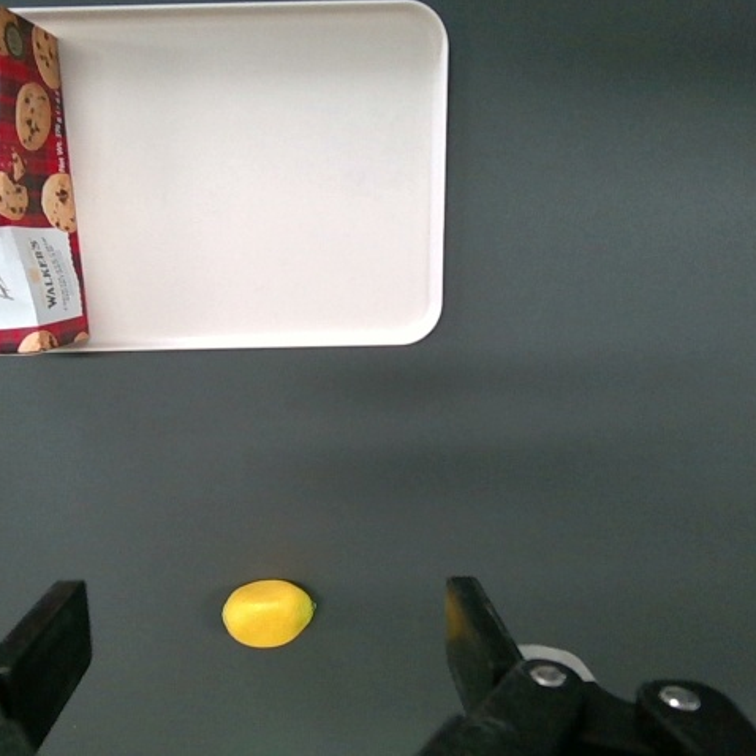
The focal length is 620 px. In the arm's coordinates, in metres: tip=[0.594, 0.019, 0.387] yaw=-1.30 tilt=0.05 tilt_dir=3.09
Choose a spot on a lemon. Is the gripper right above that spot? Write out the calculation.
Lemon: pixel (268, 614)
Spot straight below the gripper: (298, 352)
Offset right in the picture ≈ -0.031 m
Offset up in the picture ≈ -0.235 m
Picture right, in the arm's axes = (cos(yaw), sin(yaw)) = (cos(-1.30), sin(-1.30)) = (0.267, -0.964)
Picture up, in the arm's axes = (-sin(yaw), cos(yaw)) = (0.964, 0.267)
Move = offset right × picture right + offset up × picture up = -0.031 × (0.267, -0.964) + (-0.235) × (0.964, 0.267) = (-0.235, -0.033) m
New position = tip + move = (0.594, 0.019) + (-0.235, -0.033) = (0.359, -0.014) m
Distance to move = √((-0.235)² + (-0.033)²) = 0.237 m
Lined up (within 0.02 m)? 0.237 ≥ 0.02, so no
